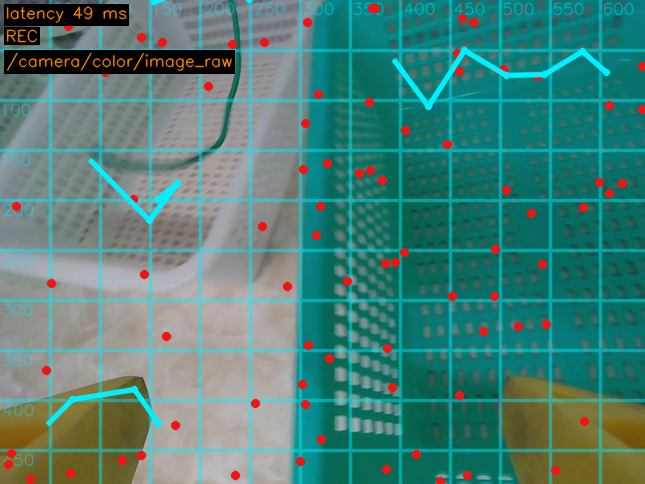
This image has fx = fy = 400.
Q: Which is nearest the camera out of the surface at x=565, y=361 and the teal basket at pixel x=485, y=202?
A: The surface at x=565, y=361
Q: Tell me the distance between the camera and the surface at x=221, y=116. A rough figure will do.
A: 429 millimetres
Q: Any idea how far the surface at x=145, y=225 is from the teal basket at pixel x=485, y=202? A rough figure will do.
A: 316 millimetres
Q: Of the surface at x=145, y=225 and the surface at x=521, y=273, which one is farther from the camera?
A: The surface at x=145, y=225
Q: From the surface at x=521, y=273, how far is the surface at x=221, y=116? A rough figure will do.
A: 335 millimetres
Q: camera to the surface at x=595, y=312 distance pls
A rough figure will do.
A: 236 millimetres
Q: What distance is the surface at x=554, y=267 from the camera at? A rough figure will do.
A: 254 millimetres
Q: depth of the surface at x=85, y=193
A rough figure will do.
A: 392 millimetres
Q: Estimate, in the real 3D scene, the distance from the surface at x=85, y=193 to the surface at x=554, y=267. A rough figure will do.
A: 416 millimetres
